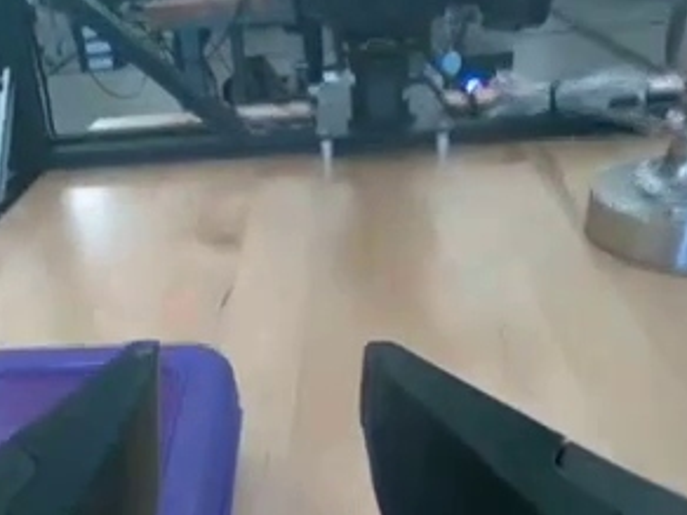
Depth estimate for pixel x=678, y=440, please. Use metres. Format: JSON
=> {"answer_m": 0.366}
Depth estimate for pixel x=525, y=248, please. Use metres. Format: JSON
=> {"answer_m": 0.544}
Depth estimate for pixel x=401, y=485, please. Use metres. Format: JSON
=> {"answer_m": 0.094}
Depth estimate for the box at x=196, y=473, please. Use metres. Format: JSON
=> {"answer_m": 0.273}
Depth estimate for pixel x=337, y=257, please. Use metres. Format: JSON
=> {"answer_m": 0.542}
